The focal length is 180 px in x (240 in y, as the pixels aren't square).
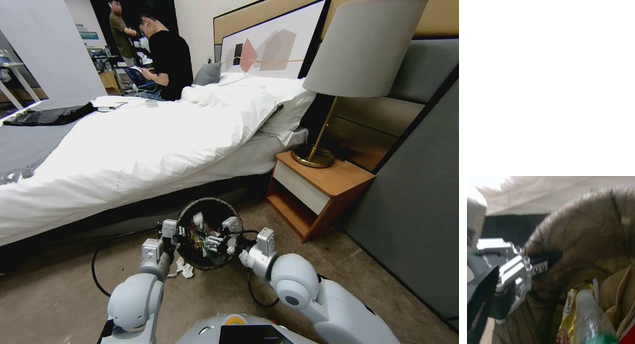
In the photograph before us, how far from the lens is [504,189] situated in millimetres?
539

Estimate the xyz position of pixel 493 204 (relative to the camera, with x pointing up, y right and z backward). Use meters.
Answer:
(0.135, -0.190, -0.611)

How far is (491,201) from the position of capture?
598 mm

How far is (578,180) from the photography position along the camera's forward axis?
429 mm

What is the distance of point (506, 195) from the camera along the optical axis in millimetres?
551

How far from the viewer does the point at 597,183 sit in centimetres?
43.2

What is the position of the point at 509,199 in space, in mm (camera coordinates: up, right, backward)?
(134, -124, -559)

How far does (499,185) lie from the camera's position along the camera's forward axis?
0.542 metres

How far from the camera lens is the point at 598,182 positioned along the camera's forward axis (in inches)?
16.88

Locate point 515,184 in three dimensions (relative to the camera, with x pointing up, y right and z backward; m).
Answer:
(0.153, -0.097, -0.510)

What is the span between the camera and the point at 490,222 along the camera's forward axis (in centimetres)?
72.5

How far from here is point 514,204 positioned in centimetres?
56.4
